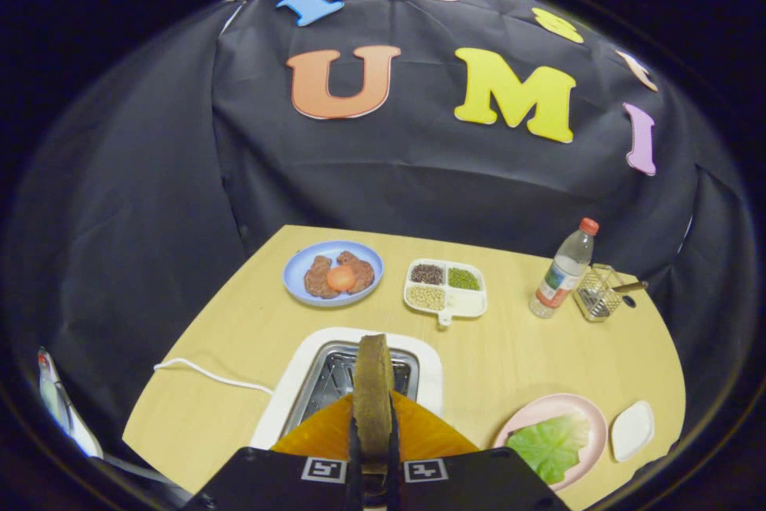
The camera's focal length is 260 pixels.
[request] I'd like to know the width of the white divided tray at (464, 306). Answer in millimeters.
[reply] 166 millimeters
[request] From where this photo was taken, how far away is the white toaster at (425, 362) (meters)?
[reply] 0.185 meters
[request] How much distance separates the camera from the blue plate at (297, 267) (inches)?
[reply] 20.5 inches
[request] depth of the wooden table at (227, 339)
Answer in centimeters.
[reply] 37.5 centimeters
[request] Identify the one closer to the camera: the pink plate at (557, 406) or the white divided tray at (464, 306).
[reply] the pink plate
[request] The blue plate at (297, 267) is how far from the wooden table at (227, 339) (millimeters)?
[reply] 228 millimeters
